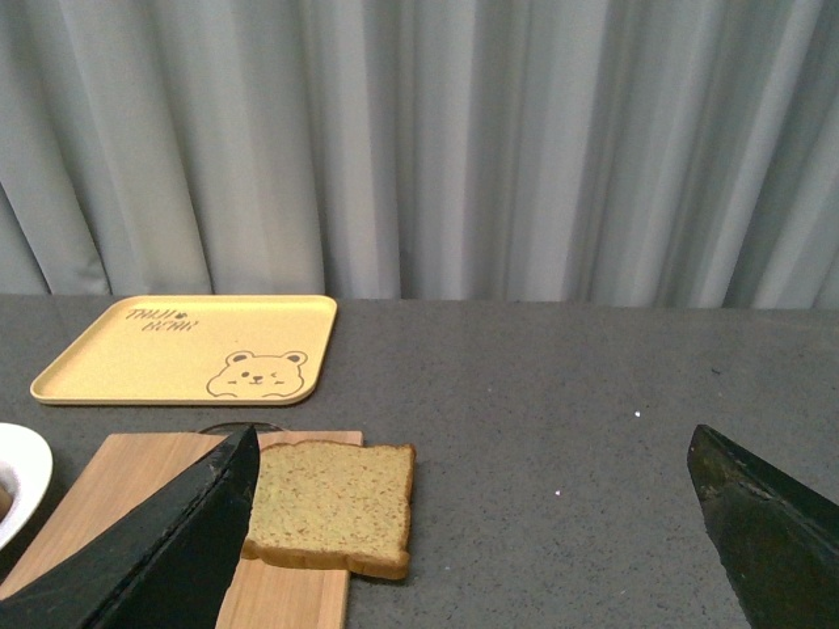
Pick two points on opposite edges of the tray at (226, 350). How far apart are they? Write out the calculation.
Physical size ~ 31.1 cm
Edge pixels: (64, 351), (324, 351)
Size in the image = 324 - 64 = 260 px
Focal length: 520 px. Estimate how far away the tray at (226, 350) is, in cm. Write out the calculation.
Depth = focal length * physical size / size in the image = 520 * 31.1 / 260 = 62.2 cm
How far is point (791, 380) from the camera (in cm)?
58.4
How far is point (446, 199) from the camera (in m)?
0.70
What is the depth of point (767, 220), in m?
0.69
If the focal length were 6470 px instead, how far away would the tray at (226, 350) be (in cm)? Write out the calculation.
Depth = focal length * physical size / size in the image = 6470 * 31.1 / 260 = 773.9 cm
